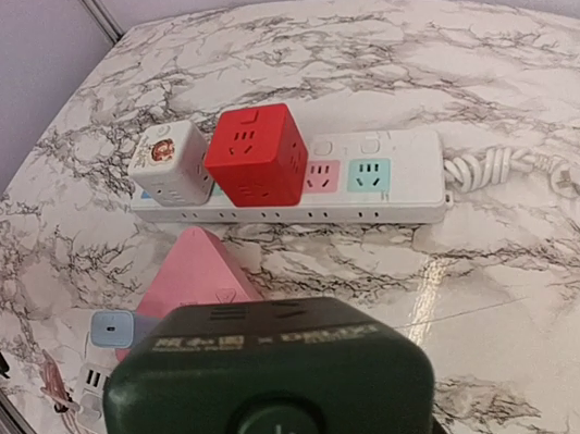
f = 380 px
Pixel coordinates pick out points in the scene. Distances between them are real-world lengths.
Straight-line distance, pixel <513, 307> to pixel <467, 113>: 19.4 centimetres.
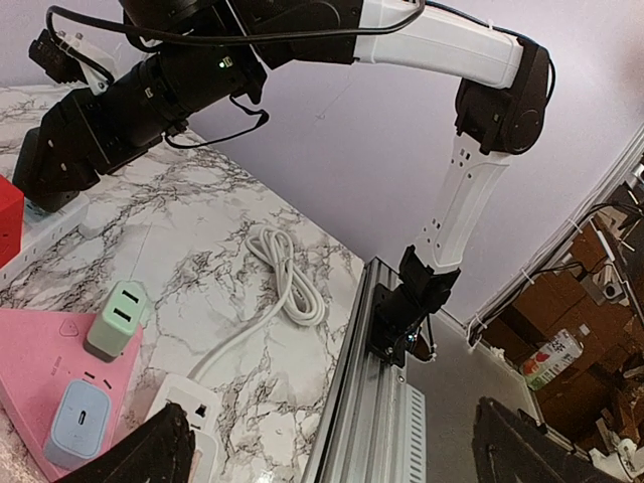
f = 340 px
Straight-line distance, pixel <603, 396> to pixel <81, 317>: 330.7 centimetres.
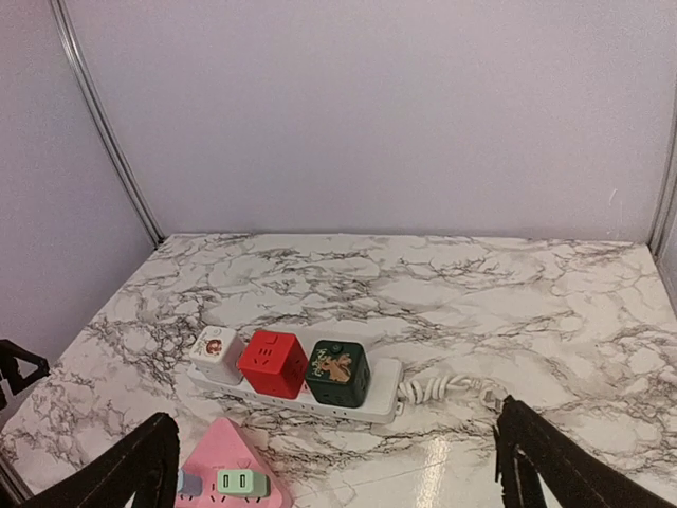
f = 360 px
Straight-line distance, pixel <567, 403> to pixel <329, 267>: 45.2 centimetres.
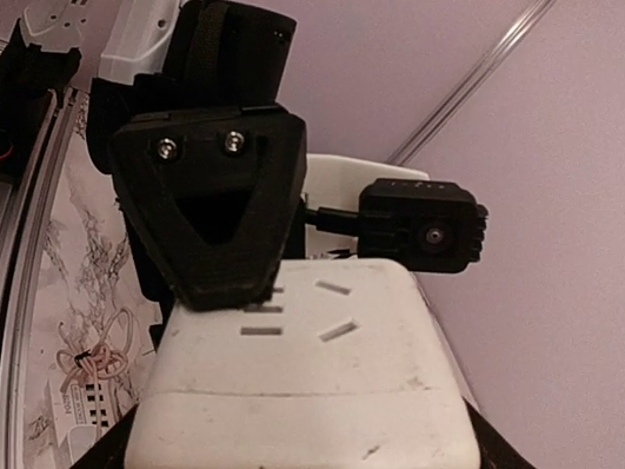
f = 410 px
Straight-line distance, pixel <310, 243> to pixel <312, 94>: 66.2 centimetres.
